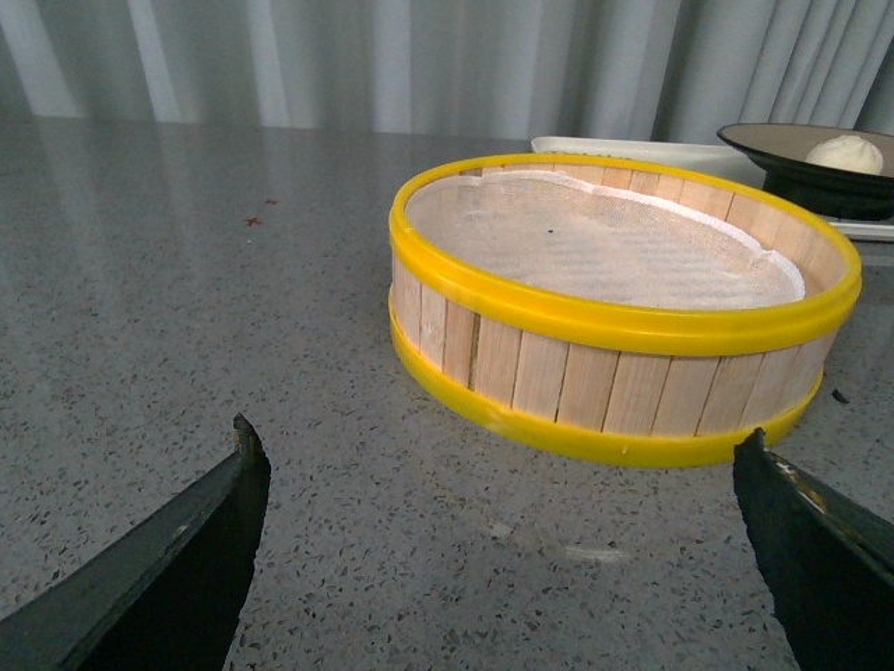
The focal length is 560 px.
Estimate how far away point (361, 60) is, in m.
0.68
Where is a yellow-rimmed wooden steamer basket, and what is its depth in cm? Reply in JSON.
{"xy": [612, 383], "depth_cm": 19.3}
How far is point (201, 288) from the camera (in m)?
0.32
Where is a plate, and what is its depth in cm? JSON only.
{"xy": [845, 196], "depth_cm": 41.1}
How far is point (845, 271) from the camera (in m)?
0.22
